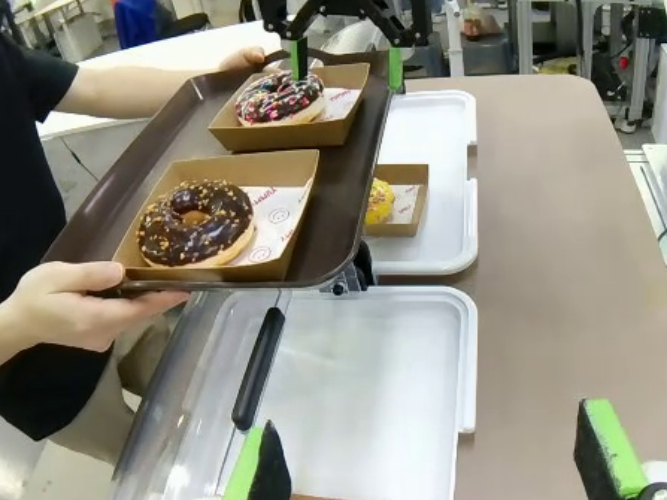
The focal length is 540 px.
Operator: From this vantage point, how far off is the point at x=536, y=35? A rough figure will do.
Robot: Roughly 239 cm.
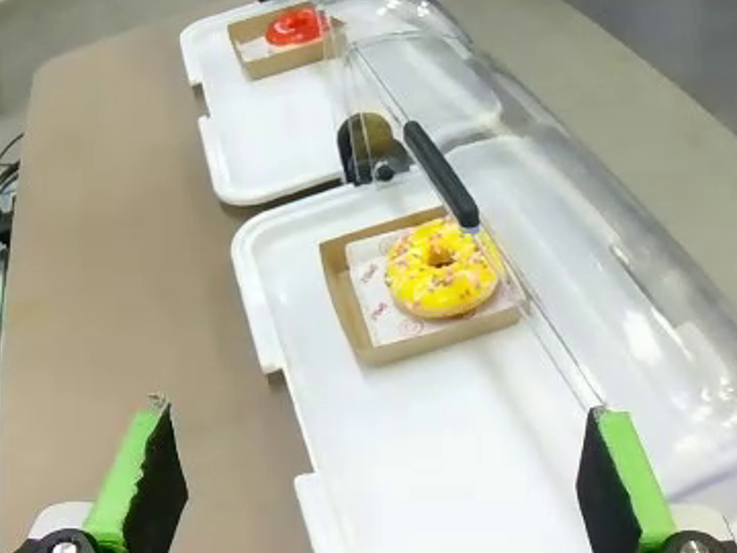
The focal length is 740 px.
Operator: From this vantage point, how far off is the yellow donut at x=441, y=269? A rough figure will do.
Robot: Roughly 58 cm.
